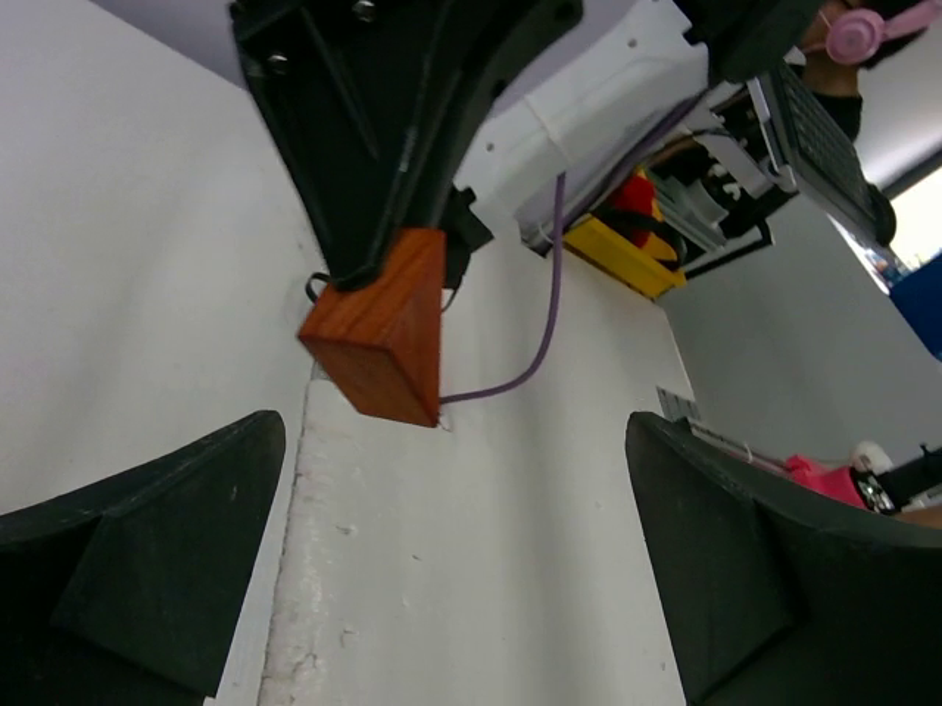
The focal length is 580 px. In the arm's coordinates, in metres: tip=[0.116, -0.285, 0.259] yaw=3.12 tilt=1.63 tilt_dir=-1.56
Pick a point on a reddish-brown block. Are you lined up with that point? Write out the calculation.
Reddish-brown block: pixel (374, 337)
Going straight down, the gripper lands at: (177, 699)
Gap right in the image ≈ -0.027 m (measured in the arm's xy plane; from this camera angle, the point appears right of the landing spot)
Gap up in the image ≈ 0.023 m
Image right, in the arm's axes = (cos(yaw), sin(yaw)) = (cos(3.12), sin(3.12)) = (-1.000, 0.022)
Image up, in the arm's axes = (-sin(yaw), cos(yaw)) = (-0.022, -1.000)
Move = gap right × image right + gap up × image up = -0.027 × (-1.000, 0.022) + 0.023 × (-0.022, -1.000) = (0.026, -0.024) m
Goal = tip + move = (0.116, -0.285) + (0.026, -0.024) = (0.142, -0.309) m
Length of the move = √(0.026² + (-0.024)²) = 0.035 m
Lined up (within 0.02 m)? 0.035 ≥ 0.02, so no
